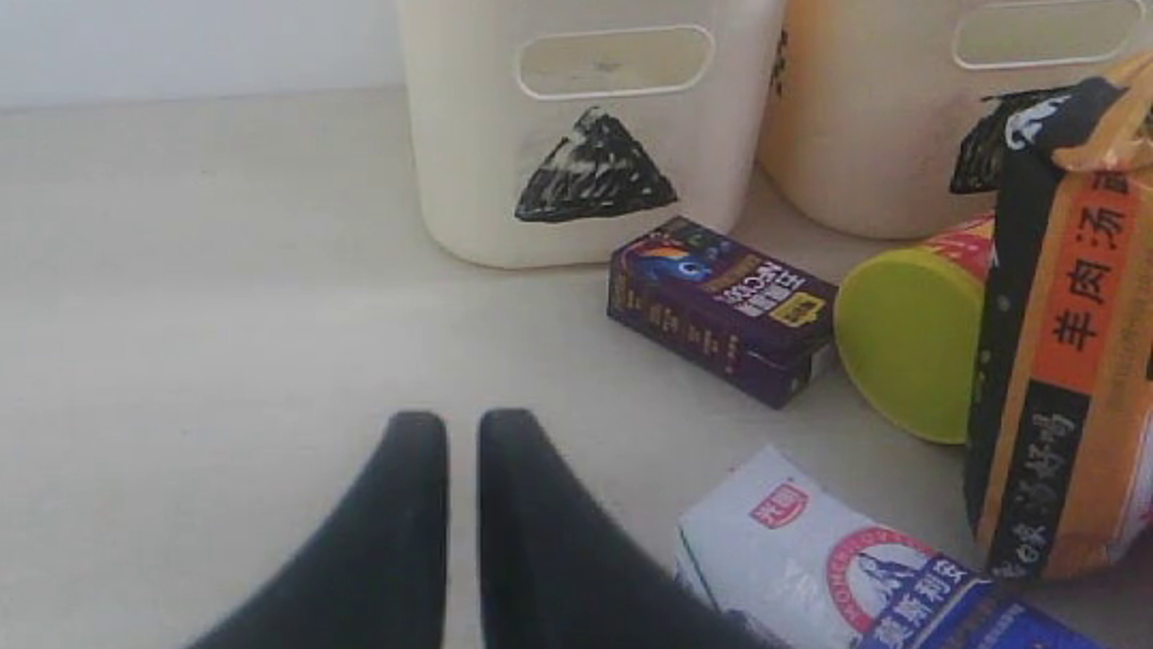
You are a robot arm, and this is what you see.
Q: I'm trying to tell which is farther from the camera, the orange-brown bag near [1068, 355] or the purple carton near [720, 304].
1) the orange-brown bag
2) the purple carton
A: 2
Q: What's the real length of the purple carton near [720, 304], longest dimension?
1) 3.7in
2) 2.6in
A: 1
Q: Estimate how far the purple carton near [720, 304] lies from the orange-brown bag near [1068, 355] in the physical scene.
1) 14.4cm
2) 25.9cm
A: 1
